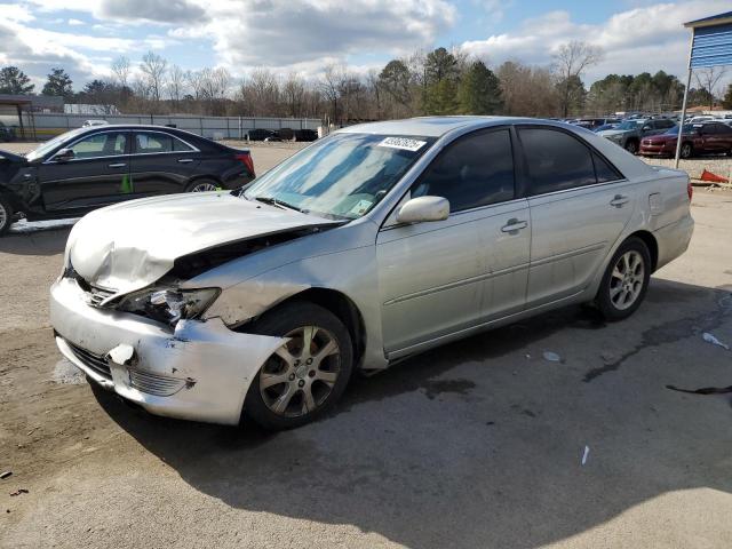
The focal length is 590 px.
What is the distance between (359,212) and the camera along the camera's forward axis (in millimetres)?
3574

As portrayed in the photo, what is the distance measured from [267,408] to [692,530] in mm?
2064

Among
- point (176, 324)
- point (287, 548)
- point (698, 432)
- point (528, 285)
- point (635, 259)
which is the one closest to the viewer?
point (287, 548)

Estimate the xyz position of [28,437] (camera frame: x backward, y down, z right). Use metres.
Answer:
(-3.24, 0.89, -1.84)

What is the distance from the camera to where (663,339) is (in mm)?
4836

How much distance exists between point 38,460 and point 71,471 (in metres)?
0.24

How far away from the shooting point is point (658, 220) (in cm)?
515

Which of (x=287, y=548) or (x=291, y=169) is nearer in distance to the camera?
(x=287, y=548)

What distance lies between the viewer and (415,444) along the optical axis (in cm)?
321

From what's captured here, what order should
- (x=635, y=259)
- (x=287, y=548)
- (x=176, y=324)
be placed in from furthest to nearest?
(x=635, y=259) > (x=176, y=324) > (x=287, y=548)

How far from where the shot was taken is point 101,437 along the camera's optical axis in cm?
324

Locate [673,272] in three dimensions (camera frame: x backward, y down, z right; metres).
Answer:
(-6.95, -0.02, 3.59)

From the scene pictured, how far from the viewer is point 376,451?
314 cm

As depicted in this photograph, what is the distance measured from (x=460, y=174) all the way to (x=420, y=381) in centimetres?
141

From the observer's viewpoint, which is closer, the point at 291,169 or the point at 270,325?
the point at 270,325

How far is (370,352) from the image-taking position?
354cm

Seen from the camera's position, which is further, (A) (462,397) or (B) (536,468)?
(A) (462,397)

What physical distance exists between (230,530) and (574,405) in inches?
87.6

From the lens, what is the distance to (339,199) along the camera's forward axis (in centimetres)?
379

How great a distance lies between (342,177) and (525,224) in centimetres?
131

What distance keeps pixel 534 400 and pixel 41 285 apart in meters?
5.09

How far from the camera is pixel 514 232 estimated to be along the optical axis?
4074 mm

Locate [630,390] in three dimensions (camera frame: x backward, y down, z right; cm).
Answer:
(-392, 77, 175)
